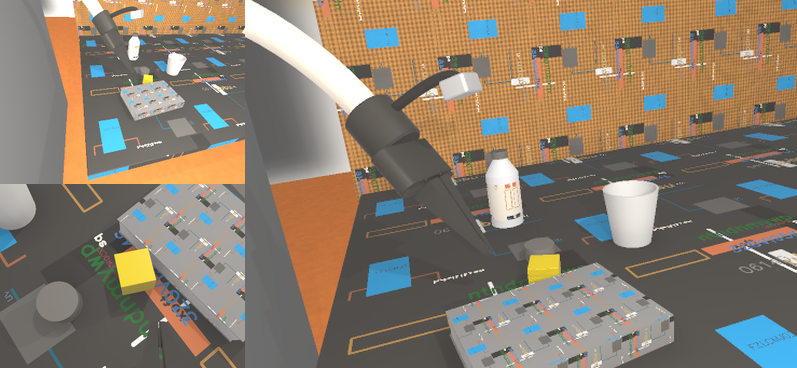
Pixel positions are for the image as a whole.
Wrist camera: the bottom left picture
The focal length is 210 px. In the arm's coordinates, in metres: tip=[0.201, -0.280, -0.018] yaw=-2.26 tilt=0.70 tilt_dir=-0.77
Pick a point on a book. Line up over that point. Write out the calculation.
Book: at (214, 250)
Spot straight below the gripper: (153, 327)
Offset right in the image ≈ 0.071 m
Offset up in the image ≈ 0.090 m
Image right, in the arm's axes = (cos(yaw), sin(yaw)) = (cos(-2.26), sin(-2.26)) = (-0.636, -0.772)
Image up, in the arm's axes = (-sin(yaw), cos(yaw)) = (0.772, -0.636)
Move = offset right × image right + offset up × image up = 0.071 × (-0.636, -0.772) + 0.090 × (0.772, -0.636) = (0.024, -0.112) m
Target = tip + move = (0.201, -0.280) + (0.024, -0.112) = (0.225, -0.392) m
Distance to move = √(0.024² + (-0.112)²) = 0.115 m
Already lined up (within 0.02 m)? 0.115 ≥ 0.02, so no
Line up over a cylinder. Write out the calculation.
Cylinder: at (59, 302)
Spot straight below the gripper: (153, 327)
Offset right in the image ≈ -0.106 m
Offset up in the image ≈ 0.025 m
Image right, in the arm's axes = (cos(yaw), sin(yaw)) = (cos(-2.26), sin(-2.26)) = (-0.636, -0.772)
Image up, in the arm's axes = (-sin(yaw), cos(yaw)) = (0.772, -0.636)
Move = offset right × image right + offset up × image up = -0.106 × (-0.636, -0.772) + 0.025 × (0.772, -0.636) = (0.087, 0.066) m
Target = tip + move = (0.201, -0.280) + (0.087, 0.066) = (0.288, -0.214) m
Distance to move = √(0.087² + 0.066²) = 0.109 m
Already lined up (within 0.02 m)? 0.109 ≥ 0.02, so no
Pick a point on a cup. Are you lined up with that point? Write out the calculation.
Cup: at (4, 196)
Spot straight below the gripper: (153, 327)
Offset right in the image ≈ -0.160 m
Offset up in the image ≈ 0.130 m
Image right, in the arm's axes = (cos(yaw), sin(yaw)) = (cos(-2.26), sin(-2.26)) = (-0.636, -0.772)
Image up, in the arm's axes = (-sin(yaw), cos(yaw)) = (0.772, -0.636)
Move = offset right × image right + offset up × image up = -0.160 × (-0.636, -0.772) + 0.130 × (0.772, -0.636) = (0.202, 0.041) m
Target = tip + move = (0.201, -0.280) + (0.202, 0.041) = (0.403, -0.239) m
Distance to move = √(0.202² + 0.041²) = 0.206 m
Lined up (within 0.02 m)? 0.206 ≥ 0.02, so no
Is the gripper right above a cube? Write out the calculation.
Cube: at (135, 271)
Spot straight below the gripper: (153, 327)
Offset right in the image ≈ -0.023 m
Offset up in the image ≈ 0.058 m
Image right, in the arm's axes = (cos(yaw), sin(yaw)) = (cos(-2.26), sin(-2.26)) = (-0.636, -0.772)
Image up, in the arm's axes = (-sin(yaw), cos(yaw)) = (0.772, -0.636)
Move = offset right × image right + offset up × image up = -0.023 × (-0.636, -0.772) + 0.058 × (0.772, -0.636) = (0.059, -0.019) m
Target = tip + move = (0.201, -0.280) + (0.059, -0.019) = (0.260, -0.299) m
Distance to move = √(0.059² + (-0.019)²) = 0.062 m
Lined up (within 0.02 m)? 0.062 ≥ 0.02, so no
